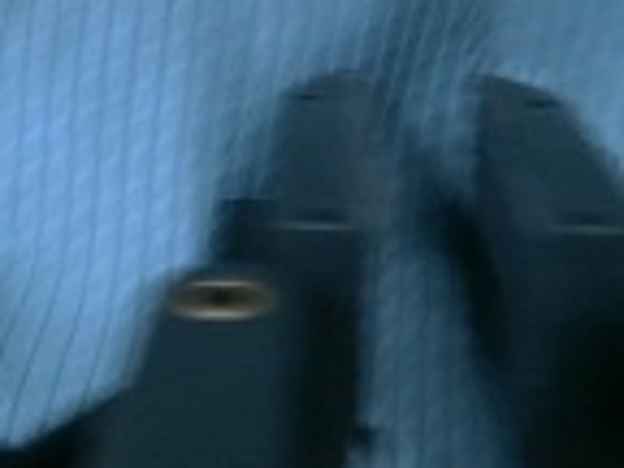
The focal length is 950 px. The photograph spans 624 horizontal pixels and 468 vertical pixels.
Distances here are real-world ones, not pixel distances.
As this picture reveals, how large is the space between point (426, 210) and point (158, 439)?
0.155 feet

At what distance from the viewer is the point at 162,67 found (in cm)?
10.3

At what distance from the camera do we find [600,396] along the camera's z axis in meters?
0.072

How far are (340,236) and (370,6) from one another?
0.126ft

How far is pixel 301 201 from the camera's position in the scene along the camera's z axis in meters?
0.077

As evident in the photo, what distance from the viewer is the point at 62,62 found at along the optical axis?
0.104 m

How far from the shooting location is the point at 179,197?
4.00 inches

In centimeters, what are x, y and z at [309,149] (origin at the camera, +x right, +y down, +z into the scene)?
(0.0, -0.8, 8.5)

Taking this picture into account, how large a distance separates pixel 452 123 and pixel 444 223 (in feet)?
0.037

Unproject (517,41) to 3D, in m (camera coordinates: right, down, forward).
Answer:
(0.024, -0.022, 0.105)

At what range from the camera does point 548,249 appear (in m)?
0.073

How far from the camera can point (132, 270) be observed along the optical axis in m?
0.101

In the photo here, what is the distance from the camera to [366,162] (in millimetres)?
84

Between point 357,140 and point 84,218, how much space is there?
0.107ft

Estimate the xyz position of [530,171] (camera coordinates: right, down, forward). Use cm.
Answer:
(1.9, -0.6, 8.2)

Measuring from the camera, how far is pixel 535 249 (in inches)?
2.89
